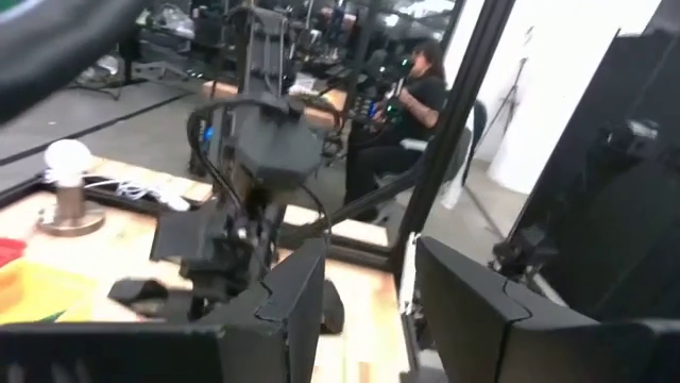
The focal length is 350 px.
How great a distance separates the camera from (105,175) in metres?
0.75

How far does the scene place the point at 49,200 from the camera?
25.40 inches

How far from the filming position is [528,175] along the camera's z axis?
11.670 ft

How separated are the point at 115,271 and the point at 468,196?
4014 millimetres

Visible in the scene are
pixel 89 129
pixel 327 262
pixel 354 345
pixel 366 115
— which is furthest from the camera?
pixel 89 129

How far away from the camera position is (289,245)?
2.321ft

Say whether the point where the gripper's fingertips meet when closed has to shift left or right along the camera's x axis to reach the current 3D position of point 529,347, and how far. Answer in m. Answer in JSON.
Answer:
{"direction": "right", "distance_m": 0.019}

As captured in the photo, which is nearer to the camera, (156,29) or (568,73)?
(568,73)

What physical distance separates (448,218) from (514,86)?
1913 millimetres

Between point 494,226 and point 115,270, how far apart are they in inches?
140.25

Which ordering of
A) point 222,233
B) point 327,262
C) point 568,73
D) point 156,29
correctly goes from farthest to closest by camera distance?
point 156,29
point 568,73
point 327,262
point 222,233

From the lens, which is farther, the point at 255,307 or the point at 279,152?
the point at 279,152

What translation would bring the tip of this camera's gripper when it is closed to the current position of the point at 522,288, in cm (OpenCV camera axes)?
(2.7, 0.0, -3.8)

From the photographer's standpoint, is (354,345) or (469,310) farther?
(354,345)

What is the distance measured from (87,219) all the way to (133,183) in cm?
14.0

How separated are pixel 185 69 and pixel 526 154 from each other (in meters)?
4.36

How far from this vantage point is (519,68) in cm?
399.9

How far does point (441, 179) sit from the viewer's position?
2.091 feet

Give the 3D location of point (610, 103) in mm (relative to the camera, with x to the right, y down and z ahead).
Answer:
(1807, -613, 2292)

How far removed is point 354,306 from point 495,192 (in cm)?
387.0

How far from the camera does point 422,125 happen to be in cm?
240.7

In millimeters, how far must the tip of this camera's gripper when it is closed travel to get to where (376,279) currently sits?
612

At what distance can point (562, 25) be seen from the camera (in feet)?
10.86

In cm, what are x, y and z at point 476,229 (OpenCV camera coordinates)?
(132.0, 33.8, 337.4)

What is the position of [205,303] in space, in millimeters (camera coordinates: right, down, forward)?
(-110, 87, 275)

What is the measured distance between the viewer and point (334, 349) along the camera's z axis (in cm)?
51.6

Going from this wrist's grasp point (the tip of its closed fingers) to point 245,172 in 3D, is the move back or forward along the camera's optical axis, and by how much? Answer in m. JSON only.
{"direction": "forward", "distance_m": 0.156}
